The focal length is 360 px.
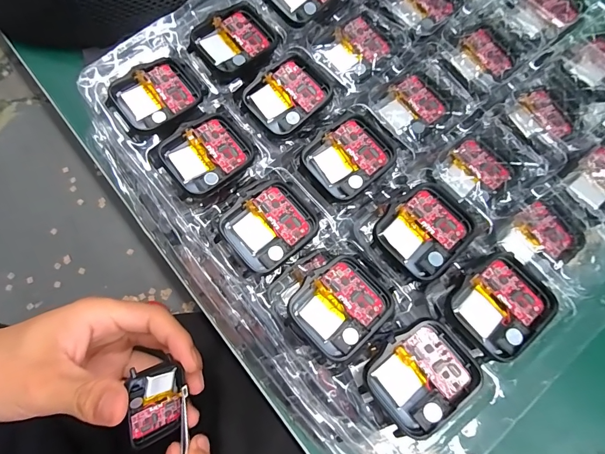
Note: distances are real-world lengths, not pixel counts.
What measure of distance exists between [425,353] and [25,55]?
0.35m

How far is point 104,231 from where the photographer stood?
3.155 ft

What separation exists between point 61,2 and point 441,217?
0.29 metres

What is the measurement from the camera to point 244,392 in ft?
1.01

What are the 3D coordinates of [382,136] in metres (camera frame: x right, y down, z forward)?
(0.042, -0.049, 0.197)

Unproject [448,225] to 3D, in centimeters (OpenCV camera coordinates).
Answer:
(7.2, -0.1, 18.5)

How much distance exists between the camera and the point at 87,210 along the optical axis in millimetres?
947

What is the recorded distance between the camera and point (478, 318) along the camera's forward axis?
17.4 cm

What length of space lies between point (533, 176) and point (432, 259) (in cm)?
8.0

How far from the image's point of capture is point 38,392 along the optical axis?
180 mm

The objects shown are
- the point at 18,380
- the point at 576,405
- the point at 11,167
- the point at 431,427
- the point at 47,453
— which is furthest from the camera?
the point at 11,167

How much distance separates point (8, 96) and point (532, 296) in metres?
1.35

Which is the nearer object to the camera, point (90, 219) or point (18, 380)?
point (18, 380)

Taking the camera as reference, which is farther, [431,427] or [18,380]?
[18,380]

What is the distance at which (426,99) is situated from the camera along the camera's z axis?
21.9cm

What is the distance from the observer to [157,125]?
0.18 m

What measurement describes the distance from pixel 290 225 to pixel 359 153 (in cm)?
5.4

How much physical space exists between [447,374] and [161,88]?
0.20m

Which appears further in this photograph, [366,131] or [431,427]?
[366,131]

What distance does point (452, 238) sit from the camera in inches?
7.24

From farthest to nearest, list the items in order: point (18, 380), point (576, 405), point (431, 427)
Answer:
point (576, 405)
point (18, 380)
point (431, 427)

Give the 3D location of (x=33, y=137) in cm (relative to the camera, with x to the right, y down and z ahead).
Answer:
(-79.0, -26.4, 97.6)

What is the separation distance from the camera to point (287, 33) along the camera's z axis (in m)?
0.21
